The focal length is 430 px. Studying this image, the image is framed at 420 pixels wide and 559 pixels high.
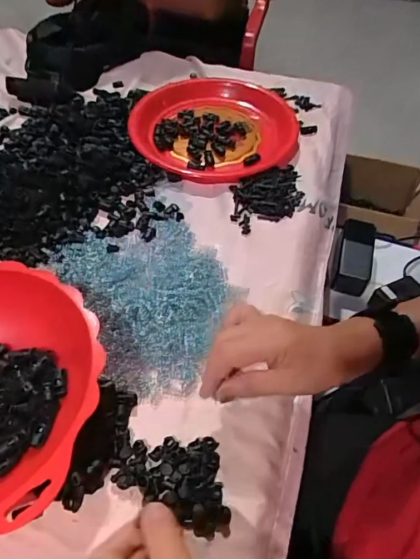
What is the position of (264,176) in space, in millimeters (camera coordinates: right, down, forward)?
(78, -146, 621)

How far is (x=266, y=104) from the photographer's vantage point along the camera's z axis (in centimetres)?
74.7

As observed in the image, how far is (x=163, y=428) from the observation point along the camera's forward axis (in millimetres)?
402

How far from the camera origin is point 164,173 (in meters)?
0.64

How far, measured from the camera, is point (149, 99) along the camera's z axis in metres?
0.73

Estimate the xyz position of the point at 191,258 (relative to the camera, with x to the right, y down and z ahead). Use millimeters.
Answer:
(-23, -26, 530)

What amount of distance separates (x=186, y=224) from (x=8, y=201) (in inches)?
8.79

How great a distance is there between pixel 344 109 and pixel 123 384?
0.66 m

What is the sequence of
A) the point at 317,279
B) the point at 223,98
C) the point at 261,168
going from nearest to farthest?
the point at 317,279 → the point at 261,168 → the point at 223,98

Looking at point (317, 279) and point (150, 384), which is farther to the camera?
point (317, 279)

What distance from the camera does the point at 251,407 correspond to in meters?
0.41

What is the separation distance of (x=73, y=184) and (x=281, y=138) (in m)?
0.32

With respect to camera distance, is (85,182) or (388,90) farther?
(388,90)

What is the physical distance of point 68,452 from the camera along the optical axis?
0.32 m

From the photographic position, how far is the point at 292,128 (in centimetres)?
72.2

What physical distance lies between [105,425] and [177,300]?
151mm

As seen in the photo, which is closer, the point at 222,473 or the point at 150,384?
the point at 222,473

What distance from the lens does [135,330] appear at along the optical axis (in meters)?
0.46

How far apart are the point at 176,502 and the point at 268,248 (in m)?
0.32

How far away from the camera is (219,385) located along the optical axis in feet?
1.19

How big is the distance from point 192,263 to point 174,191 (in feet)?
0.49

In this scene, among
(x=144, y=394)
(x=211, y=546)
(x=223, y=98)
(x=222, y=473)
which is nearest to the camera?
(x=211, y=546)

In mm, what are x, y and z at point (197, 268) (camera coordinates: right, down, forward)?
(-15, -13, 514)
